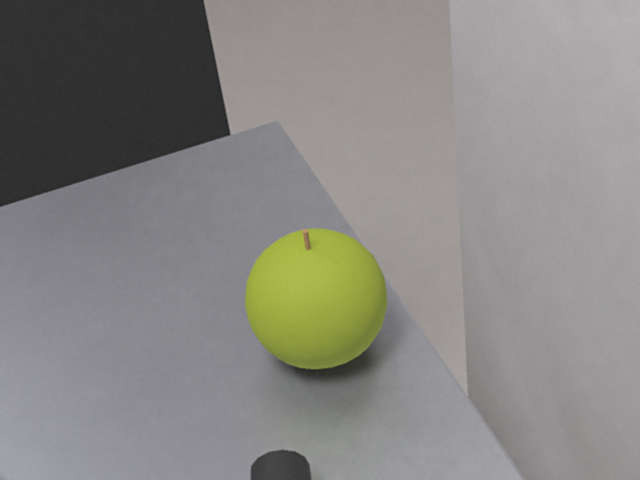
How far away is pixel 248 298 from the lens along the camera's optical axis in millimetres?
503

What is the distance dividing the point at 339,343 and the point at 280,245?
5.2 cm

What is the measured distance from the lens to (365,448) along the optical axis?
48.2cm

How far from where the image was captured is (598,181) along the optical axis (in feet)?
1.929

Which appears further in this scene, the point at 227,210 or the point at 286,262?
the point at 227,210

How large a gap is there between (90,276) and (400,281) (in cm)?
123.0

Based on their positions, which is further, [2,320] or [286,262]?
[2,320]

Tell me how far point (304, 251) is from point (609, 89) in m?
0.176

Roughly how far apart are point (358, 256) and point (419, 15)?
2037 millimetres

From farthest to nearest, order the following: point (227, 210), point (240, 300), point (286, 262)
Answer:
point (227, 210) > point (240, 300) > point (286, 262)

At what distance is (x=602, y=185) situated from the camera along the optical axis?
1.920 ft

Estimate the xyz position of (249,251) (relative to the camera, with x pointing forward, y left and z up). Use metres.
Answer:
(0.594, 0.038, -0.006)

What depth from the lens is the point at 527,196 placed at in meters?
0.682

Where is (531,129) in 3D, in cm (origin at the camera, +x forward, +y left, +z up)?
(64.6, -12.3, 6.4)

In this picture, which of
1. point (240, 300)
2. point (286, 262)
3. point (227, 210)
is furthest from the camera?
point (227, 210)

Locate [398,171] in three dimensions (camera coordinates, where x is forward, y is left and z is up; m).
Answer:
(2.026, -0.143, 0.125)

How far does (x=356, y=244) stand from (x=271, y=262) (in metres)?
0.040

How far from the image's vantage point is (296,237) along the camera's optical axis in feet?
1.655

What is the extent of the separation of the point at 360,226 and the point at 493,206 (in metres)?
1.177

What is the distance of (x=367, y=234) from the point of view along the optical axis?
1898 millimetres

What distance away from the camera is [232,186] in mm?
641

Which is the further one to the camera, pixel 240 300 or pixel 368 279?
pixel 240 300

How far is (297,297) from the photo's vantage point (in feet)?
1.586
